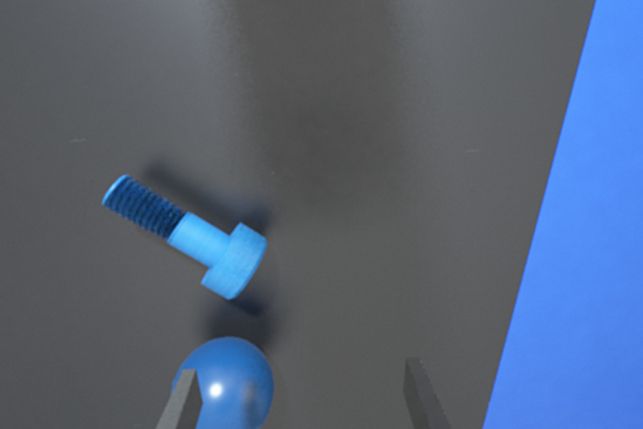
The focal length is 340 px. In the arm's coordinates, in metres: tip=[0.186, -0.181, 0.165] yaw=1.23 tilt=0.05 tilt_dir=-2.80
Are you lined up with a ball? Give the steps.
Ball: at (230, 393)
Spot straight below the gripper: (307, 250)
Offset right in the image ~ -0.042 m
Offset up in the image ~ -0.056 m
Image right, in the arm's axes = (cos(yaw), sin(yaw)) = (cos(1.23), sin(1.23)) = (0.334, 0.942)
Image up, in the arm's axes = (-sin(yaw), cos(yaw)) = (-0.942, 0.334)
Move = offset right * image right + offset up * image up = -0.042 * (0.334, 0.942) + (-0.056) * (-0.942, 0.334) = (0.039, -0.058) m
Target = tip + move = (0.186, -0.181) + (0.039, -0.058) = (0.225, -0.239) m
Length of the move = sqrt(0.039**2 + (-0.058)**2) = 0.070 m
Lined up (within 0.02 m)? 0.070 >= 0.02, so no
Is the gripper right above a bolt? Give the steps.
Bolt: at (191, 236)
Spot straight below the gripper: (307, 250)
Offset right in the image ~ -0.058 m
Offset up in the image ~ 0.025 m
Image right, in the arm's axes = (cos(yaw), sin(yaw)) = (cos(1.23), sin(1.23)) = (0.334, 0.942)
Image up, in the arm's axes = (-sin(yaw), cos(yaw)) = (-0.942, 0.334)
Move = offset right * image right + offset up * image up = -0.058 * (0.334, 0.942) + 0.025 * (-0.942, 0.334) = (-0.043, -0.046) m
Target = tip + move = (0.186, -0.181) + (-0.043, -0.046) = (0.143, -0.227) m
Length of the move = sqrt((-0.043)**2 + (-0.046)**2) = 0.063 m
Lined up (within 0.02 m)? 0.063 >= 0.02, so no
